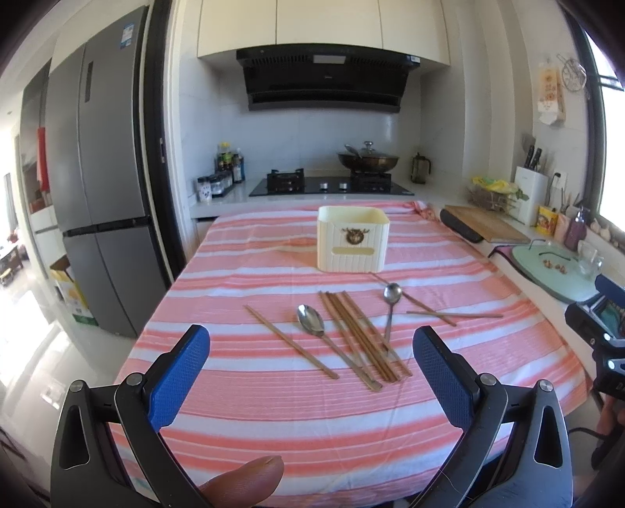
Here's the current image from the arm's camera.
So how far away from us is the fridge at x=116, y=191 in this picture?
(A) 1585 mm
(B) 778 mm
B
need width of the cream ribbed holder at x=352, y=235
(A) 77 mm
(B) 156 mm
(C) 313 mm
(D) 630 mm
B
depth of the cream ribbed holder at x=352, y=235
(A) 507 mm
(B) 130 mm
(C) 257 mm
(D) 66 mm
A
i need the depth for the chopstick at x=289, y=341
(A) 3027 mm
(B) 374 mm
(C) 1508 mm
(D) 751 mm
B
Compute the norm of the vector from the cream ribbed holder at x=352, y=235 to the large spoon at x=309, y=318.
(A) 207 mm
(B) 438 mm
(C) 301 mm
A
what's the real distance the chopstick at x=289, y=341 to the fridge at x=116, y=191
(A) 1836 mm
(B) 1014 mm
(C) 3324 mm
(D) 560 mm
B
